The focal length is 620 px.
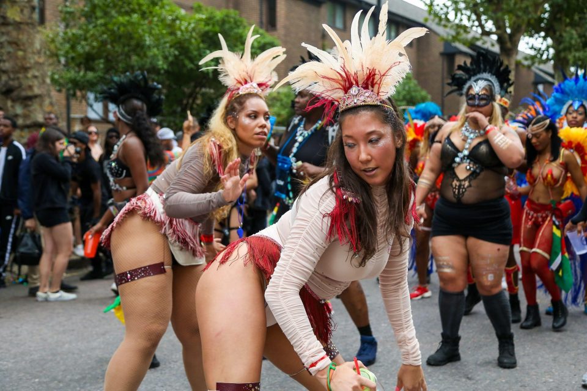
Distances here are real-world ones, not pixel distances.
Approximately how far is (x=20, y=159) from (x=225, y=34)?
13137 millimetres

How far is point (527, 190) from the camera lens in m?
5.95

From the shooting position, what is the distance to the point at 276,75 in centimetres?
369

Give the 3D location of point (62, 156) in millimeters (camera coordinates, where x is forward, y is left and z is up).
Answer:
(7496, 2813, 473)

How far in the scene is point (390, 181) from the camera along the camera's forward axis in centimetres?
231

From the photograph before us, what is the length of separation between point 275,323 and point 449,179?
2.52 metres

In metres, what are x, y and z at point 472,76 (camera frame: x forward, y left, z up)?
(4.72, -1.37, 0.91)

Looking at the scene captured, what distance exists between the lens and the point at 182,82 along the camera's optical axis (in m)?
19.0

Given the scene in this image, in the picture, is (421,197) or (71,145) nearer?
(421,197)

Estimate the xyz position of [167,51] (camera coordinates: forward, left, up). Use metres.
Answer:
(16.20, 3.31, 3.81)

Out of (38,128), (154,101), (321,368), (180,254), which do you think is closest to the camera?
(321,368)

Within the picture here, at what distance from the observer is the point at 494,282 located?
4352 mm

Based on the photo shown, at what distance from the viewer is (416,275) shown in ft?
26.9

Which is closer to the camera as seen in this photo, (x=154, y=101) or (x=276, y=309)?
(x=276, y=309)

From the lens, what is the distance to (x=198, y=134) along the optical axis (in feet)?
26.4

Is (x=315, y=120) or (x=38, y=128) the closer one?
(x=315, y=120)

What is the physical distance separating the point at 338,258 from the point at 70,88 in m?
15.5

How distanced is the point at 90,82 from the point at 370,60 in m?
14.5

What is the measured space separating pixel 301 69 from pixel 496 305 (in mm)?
2825

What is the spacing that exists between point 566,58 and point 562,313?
14.5 metres

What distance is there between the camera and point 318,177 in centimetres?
234

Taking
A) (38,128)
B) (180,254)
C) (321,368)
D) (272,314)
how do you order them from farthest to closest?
(38,128), (180,254), (272,314), (321,368)

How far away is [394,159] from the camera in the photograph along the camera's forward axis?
2.27 m
